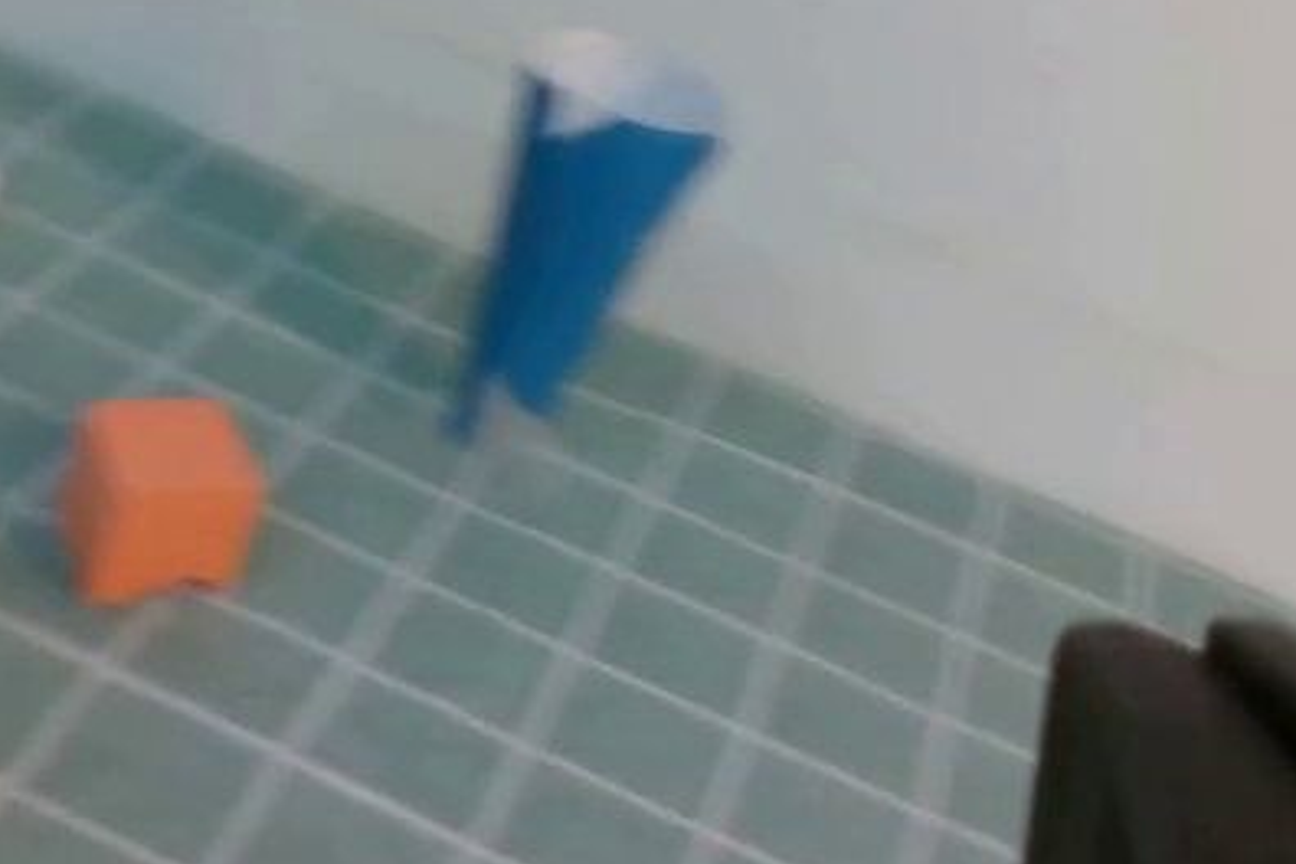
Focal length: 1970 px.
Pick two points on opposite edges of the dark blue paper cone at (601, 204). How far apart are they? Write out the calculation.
Real size: about 9.9 cm
Opposite edges: (564, 381), (634, 48)
Size in pixels = sqrt((634 - 564)^2 + (381 - 48)^2) = 340 px
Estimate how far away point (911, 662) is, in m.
0.561
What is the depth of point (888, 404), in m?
0.657
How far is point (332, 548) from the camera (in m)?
0.535
